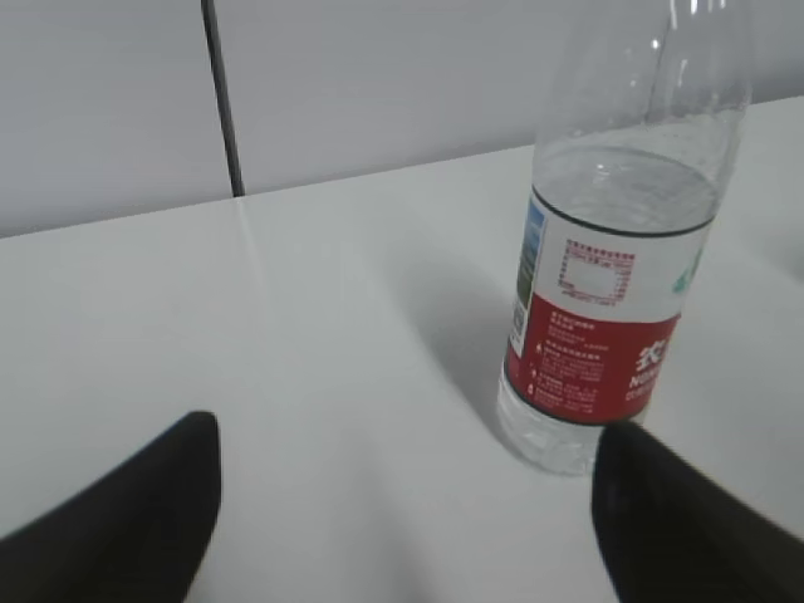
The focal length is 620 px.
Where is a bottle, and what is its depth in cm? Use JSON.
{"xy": [637, 137], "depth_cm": 18.8}
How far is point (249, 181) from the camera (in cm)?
47.8
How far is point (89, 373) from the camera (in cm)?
31.1
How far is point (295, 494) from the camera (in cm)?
25.3
